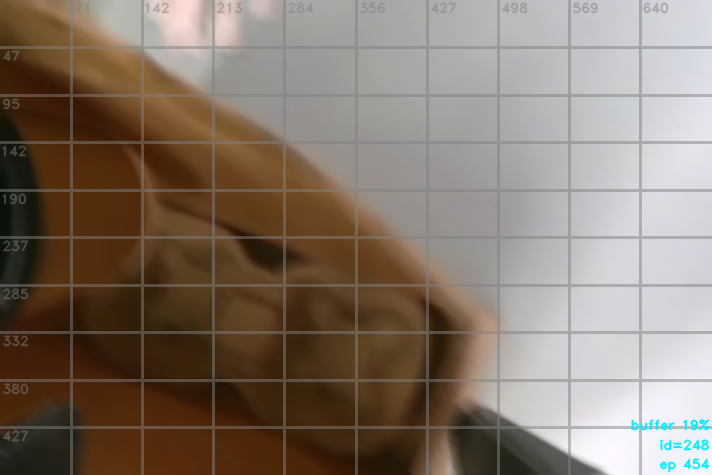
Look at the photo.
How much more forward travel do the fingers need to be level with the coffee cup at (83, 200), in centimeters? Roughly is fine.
11
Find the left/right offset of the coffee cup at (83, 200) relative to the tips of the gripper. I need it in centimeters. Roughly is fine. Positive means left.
6
